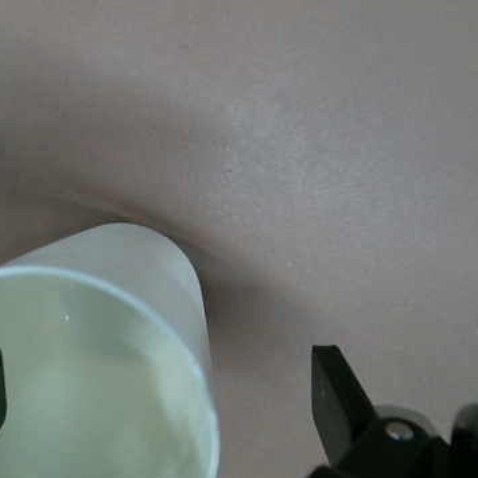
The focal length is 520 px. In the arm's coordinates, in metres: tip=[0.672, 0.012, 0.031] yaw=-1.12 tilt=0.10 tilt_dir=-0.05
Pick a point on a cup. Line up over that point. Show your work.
Cup: at (94, 317)
Where the gripper would land: (158, 322)
Error right in the image ≈ -0.023 m
Error up in the image ≈ 0.002 m
Image right, in the arm's axes = (cos(yaw), sin(yaw)) = (cos(-1.12), sin(-1.12)) = (0.436, -0.900)
Image up, in the arm's axes = (-sin(yaw), cos(yaw)) = (0.900, 0.436)
Move = error right * image right + error up * image up = -0.023 * (0.436, -0.900) + 0.002 * (0.900, 0.436) = (-0.008, 0.022) m
Goal = tip + move = (0.672, 0.012) + (-0.008, 0.022) = (0.664, 0.034) m
Length of the move = sqrt((-0.008)^2 + 0.022^2) = 0.023 m
Lined up already (within 0.02 m)? 0.023 >= 0.02, so no
